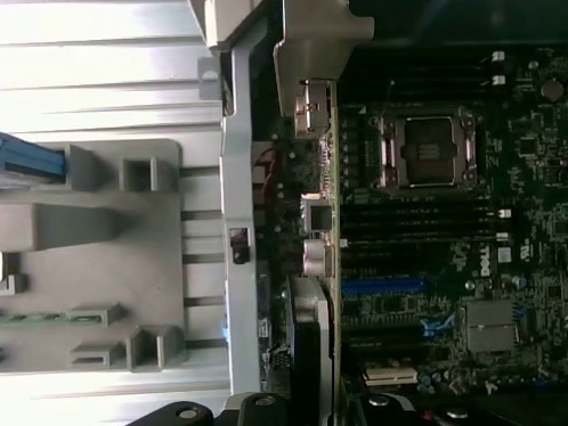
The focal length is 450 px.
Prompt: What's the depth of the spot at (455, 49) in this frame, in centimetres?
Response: 39.4

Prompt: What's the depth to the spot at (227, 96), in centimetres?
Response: 26.2

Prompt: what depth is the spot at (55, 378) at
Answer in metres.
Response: 0.412

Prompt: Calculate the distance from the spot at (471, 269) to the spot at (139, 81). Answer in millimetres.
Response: 346

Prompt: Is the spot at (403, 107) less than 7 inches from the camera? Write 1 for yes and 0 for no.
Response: 0

